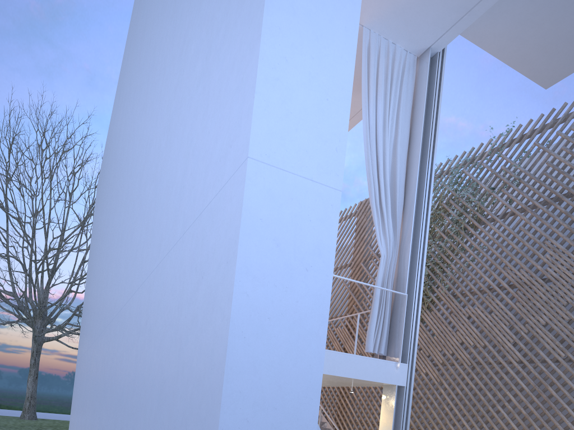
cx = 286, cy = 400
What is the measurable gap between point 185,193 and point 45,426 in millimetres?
11297

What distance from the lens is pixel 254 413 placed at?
80cm

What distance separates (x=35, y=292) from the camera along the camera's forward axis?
11814mm

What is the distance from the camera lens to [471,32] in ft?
11.4

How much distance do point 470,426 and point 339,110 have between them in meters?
4.50

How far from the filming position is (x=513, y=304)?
456cm

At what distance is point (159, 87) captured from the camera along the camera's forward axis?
6.26ft

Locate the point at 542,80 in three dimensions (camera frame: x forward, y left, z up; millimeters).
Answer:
(3882, -2154, 2691)

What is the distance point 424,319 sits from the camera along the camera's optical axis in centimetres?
549

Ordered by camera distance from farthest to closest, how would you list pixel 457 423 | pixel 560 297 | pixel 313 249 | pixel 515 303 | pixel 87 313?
pixel 87 313, pixel 457 423, pixel 515 303, pixel 560 297, pixel 313 249

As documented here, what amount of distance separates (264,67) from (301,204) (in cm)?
23

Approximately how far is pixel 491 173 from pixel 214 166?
4.91 meters

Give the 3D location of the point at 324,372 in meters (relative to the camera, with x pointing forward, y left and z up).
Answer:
(3.05, -0.25, 0.19)

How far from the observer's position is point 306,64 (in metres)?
0.83

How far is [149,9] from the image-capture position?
2.64 metres

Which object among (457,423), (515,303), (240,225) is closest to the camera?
(240,225)

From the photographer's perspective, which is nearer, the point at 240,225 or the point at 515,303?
the point at 240,225

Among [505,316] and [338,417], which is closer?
[505,316]

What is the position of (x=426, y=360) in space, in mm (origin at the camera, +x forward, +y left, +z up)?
(5398, -1637, 462)

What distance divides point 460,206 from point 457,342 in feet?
5.28

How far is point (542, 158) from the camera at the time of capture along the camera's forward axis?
19.2 feet

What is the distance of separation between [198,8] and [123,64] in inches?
157
